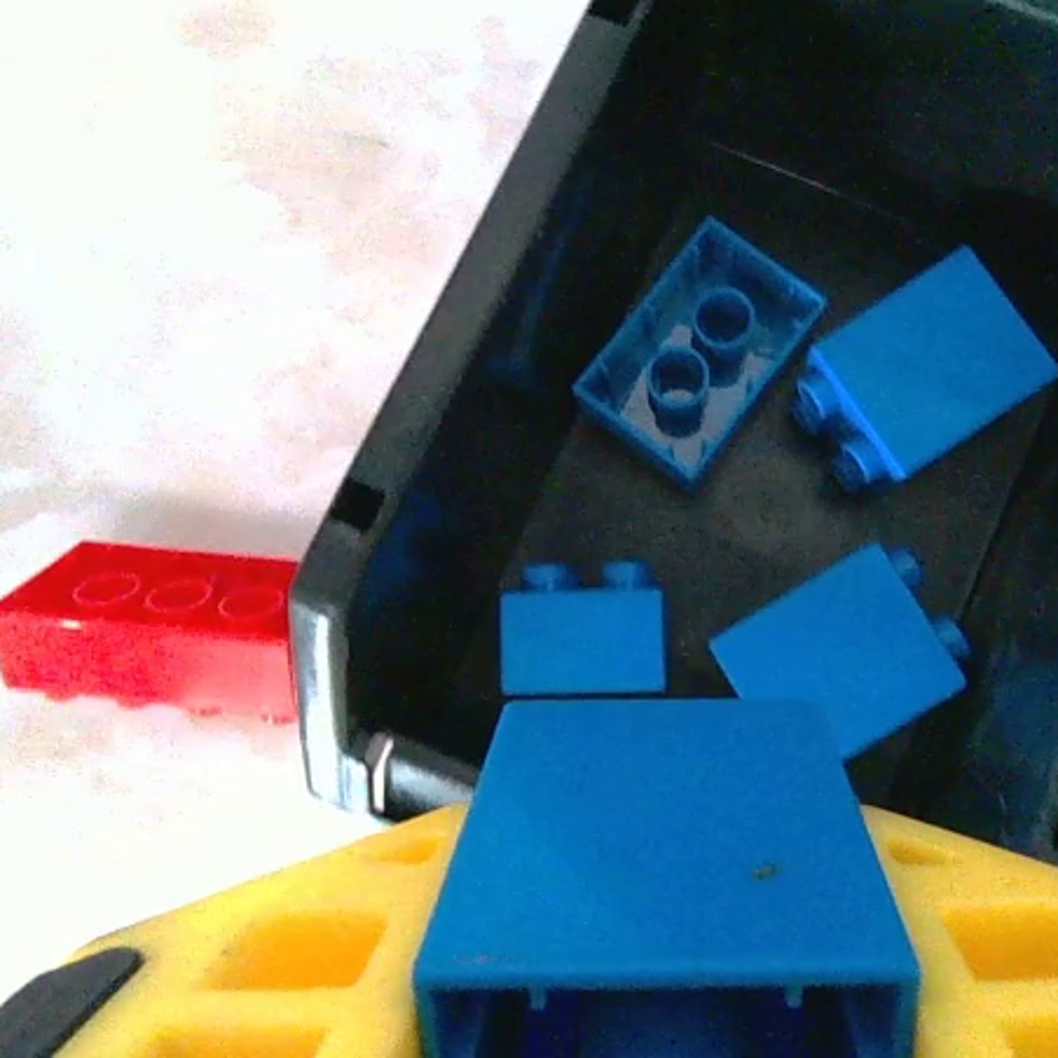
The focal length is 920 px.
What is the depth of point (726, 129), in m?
0.213
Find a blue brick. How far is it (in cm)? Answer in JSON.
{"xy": [665, 888], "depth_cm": 6.6}
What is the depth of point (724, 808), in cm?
7.6
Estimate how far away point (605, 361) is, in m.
0.194
